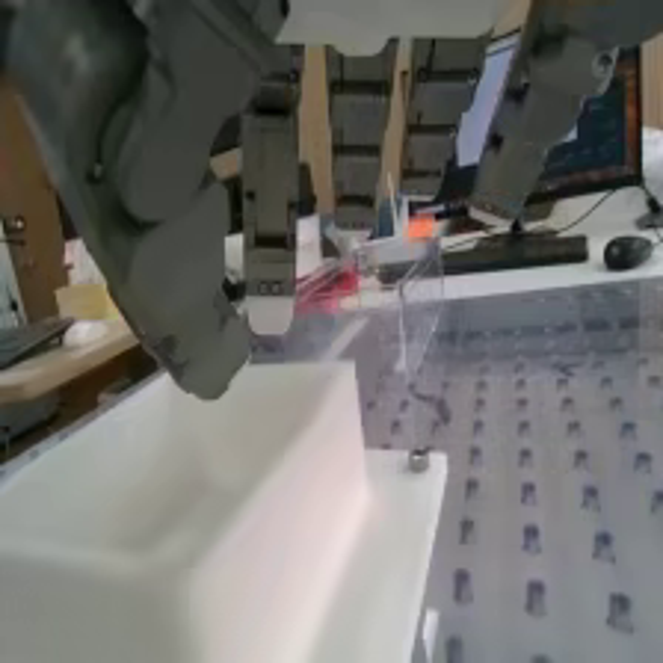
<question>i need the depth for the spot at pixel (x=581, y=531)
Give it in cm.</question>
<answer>About 15.7 centimeters.</answer>
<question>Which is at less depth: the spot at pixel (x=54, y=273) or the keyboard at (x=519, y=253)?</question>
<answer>The keyboard at (x=519, y=253).</answer>
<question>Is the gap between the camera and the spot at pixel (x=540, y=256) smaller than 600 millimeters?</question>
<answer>No.</answer>
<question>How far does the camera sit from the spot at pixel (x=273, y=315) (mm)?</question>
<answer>About 146 millimeters.</answer>
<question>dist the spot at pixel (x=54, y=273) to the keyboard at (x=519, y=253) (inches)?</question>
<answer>About 106.5 inches.</answer>
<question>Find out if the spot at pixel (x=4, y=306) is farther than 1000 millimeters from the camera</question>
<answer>Yes.</answer>
